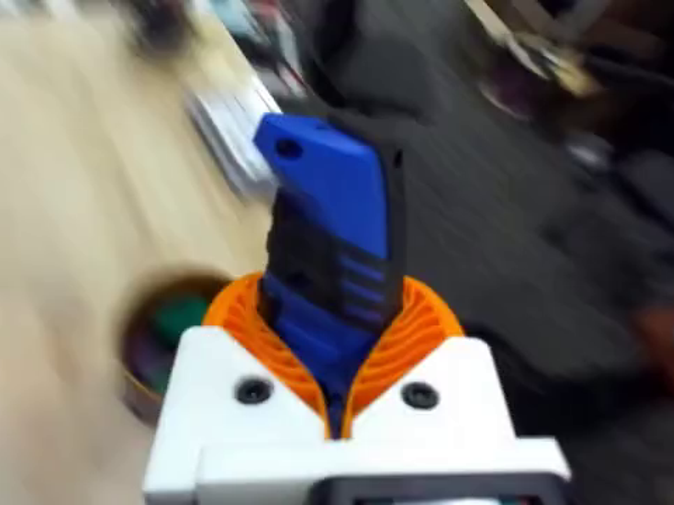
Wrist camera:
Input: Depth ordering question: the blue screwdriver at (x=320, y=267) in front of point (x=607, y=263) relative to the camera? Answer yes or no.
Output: Yes
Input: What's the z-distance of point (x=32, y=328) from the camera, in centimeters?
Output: I'd estimate 50.4 centimeters.
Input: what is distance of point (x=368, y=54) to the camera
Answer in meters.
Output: 1.855 meters.
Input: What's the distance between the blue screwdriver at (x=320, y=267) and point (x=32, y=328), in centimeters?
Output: Roughly 45.8 centimeters.
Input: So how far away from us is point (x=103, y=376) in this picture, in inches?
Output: Somewhere near 20.0 inches.
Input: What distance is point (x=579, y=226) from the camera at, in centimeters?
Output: About 265.9 centimeters from the camera.
